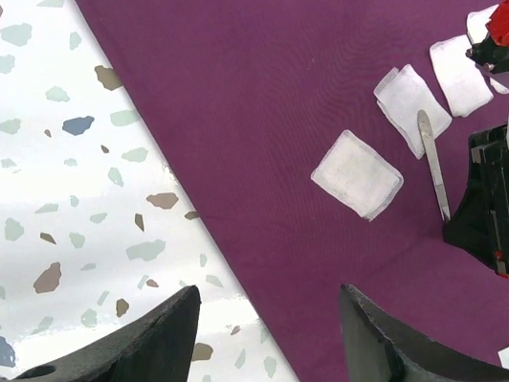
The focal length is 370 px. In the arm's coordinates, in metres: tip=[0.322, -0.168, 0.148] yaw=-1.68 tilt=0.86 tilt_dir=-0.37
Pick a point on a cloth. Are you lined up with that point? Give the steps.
Cloth: at (353, 172)
Where the gripper would land if lowered straight down: (223, 258)
Error right in the image ~ 0.104 m
Error up in the image ~ 0.068 m
Image right, in the arm's axes = (cos(yaw), sin(yaw)) = (cos(-1.68), sin(-1.68)) = (-0.109, -0.994)
Image up, in the arm's axes = (-sin(yaw), cos(yaw)) = (0.994, -0.109)
Move = error right * image right + error up * image up = 0.104 * (-0.109, -0.994) + 0.068 * (0.994, -0.109) = (0.056, -0.111) m
Target = tip + move = (0.322, -0.168) + (0.056, -0.111) = (0.378, -0.279) m
Length of the move = sqrt(0.056**2 + (-0.111)**2) = 0.124 m
Lined up (within 0.02 m)? 0.124 >= 0.02, so no
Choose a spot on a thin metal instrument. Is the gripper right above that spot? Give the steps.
Thin metal instrument: at (425, 129)
Where the gripper would land if lowered straight down: (223, 258)
Error right in the image ~ 0.174 m
Error up in the image ~ 0.109 m
Image right, in the arm's axes = (cos(yaw), sin(yaw)) = (cos(-1.68), sin(-1.68)) = (-0.109, -0.994)
Image up, in the arm's axes = (-sin(yaw), cos(yaw)) = (0.994, -0.109)
Move = error right * image right + error up * image up = 0.174 * (-0.109, -0.994) + 0.109 * (0.994, -0.109) = (0.089, -0.185) m
Target = tip + move = (0.322, -0.168) + (0.089, -0.185) = (0.411, -0.353) m
Length of the move = sqrt(0.089**2 + (-0.185)**2) = 0.205 m
Lined up (within 0.02 m)? 0.205 >= 0.02, so no
